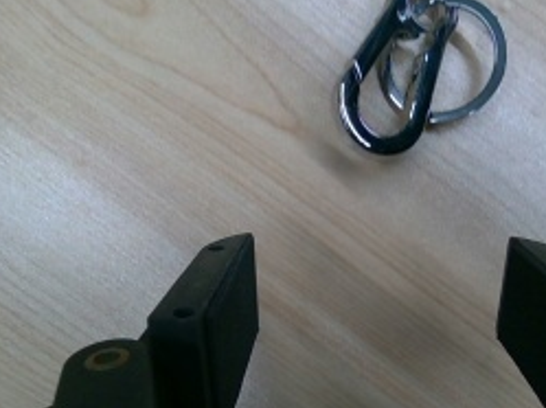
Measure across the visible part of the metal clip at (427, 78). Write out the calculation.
Actual size ~ 3.3 cm
Edges: (364, 40), (476, 108)
Size in pixels = sqrt((476 - 364)**2 + (108 - 40)**2) = 131 px
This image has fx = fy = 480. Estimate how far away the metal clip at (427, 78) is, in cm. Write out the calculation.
Distance = focal length * actual size / size in pixels = 480 * 3.3 / 131 = 12.1 cm
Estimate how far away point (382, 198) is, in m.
0.123
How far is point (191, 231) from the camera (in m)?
0.122
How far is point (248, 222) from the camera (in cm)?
12.2
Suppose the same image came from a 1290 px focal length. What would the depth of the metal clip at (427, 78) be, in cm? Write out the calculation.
Distance = focal length * actual size / size in pixels = 1290 * 3.3 / 131 = 32.5 cm
